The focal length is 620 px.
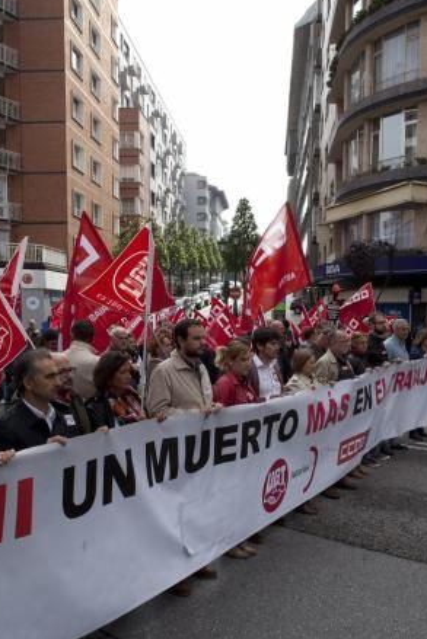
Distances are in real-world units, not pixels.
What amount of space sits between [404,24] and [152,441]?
2695 cm

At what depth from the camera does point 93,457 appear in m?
3.41

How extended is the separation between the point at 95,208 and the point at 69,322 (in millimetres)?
34934

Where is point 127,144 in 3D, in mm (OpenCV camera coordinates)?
(-7281, -14810, 55509)

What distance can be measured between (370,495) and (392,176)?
2154cm

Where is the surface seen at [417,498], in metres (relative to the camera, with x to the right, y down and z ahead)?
(2.09, 1.83, 6.09)

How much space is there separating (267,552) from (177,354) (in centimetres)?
172

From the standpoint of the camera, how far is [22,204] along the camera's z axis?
34918mm

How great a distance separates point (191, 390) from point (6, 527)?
6.76 ft

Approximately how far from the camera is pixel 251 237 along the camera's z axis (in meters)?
64.5

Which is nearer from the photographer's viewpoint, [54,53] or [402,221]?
[402,221]

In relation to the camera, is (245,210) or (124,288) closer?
(124,288)

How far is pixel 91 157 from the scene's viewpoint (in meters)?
39.8

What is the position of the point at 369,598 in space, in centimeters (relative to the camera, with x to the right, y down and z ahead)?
(102, 183, 386)

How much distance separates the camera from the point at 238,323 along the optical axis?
11136 millimetres

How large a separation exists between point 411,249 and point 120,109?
3749 cm

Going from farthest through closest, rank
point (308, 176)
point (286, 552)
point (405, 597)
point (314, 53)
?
point (308, 176)
point (314, 53)
point (286, 552)
point (405, 597)

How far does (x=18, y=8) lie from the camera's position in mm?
35250

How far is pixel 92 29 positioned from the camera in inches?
1608

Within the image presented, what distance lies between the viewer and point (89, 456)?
3383 millimetres

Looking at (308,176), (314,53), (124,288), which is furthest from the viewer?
(308,176)

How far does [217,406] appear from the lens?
4332mm

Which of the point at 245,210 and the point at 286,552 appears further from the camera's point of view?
the point at 245,210
